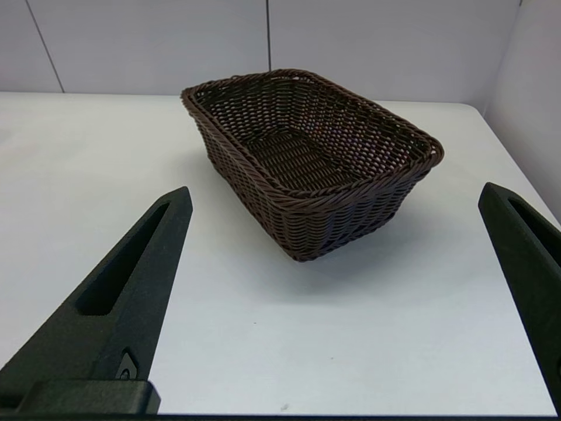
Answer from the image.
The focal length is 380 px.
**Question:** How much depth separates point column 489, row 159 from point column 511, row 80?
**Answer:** Around 0.081 m, I think.

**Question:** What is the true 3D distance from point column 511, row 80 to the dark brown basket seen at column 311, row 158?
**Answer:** Best guess: 0.358 m.

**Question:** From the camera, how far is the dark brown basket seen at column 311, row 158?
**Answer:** The camera is 0.505 m from the dark brown basket seen at column 311, row 158.

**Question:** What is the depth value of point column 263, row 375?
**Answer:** The camera is 0.278 m from point column 263, row 375.

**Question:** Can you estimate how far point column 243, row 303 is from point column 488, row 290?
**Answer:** Close to 0.218 m.

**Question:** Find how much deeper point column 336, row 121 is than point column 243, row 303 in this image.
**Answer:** 0.156 m, approximately.

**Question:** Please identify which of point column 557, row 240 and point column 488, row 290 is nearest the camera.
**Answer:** point column 557, row 240

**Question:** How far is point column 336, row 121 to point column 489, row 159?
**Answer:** Roughly 0.216 m in a straight line.

